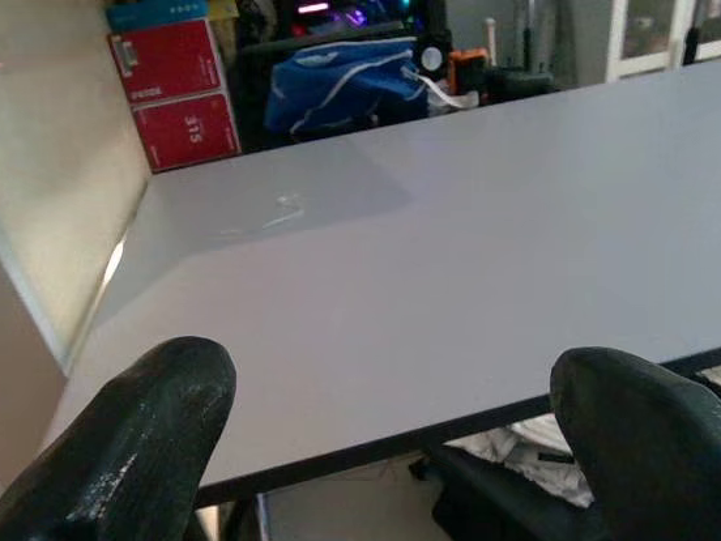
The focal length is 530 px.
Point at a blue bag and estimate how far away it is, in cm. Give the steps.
Position in the image: (348, 86)
Endpoints: (266, 101), (415, 73)
Size in the image = √((415 - 266)² + (101 - 73)²) = 152 px
Actual size ≈ 27.7 cm
Distance = focal length × actual size / size in the image = 530 × 27.7 / 152 = 96.6 cm
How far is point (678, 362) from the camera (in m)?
0.284
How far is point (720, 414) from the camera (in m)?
0.068
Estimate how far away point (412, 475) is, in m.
1.089
